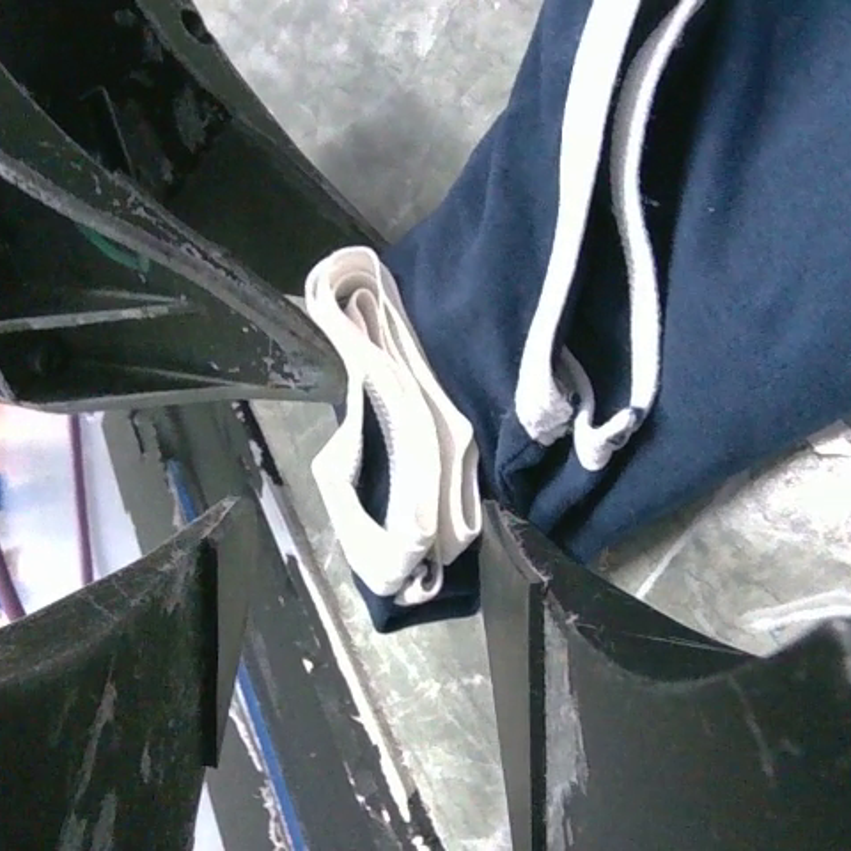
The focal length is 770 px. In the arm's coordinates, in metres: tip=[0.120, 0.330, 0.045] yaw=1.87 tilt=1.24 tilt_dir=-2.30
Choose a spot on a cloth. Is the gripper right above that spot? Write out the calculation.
Cloth: pixel (839, 213)
Where the gripper would land: (369, 518)
Gap right in the image ≈ 0.080 m
Gap up in the image ≈ 0.041 m
Image right, in the arm's axes = (cos(yaw), sin(yaw)) = (cos(1.87), sin(1.87)) = (-0.295, 0.956)
Image up, in the arm's axes = (-sin(yaw), cos(yaw)) = (-0.956, -0.295)
Move = gap right × image right + gap up × image up = 0.080 × (-0.295, 0.956) + 0.041 × (-0.956, -0.295) = (-0.063, 0.064) m
Target = tip + move = (0.120, 0.330) + (-0.063, 0.064) = (0.057, 0.394) m
Distance to move = √((-0.063)² + 0.064²) = 0.090 m
Lined up (within 0.02 m)? 0.090 ≥ 0.02, so no
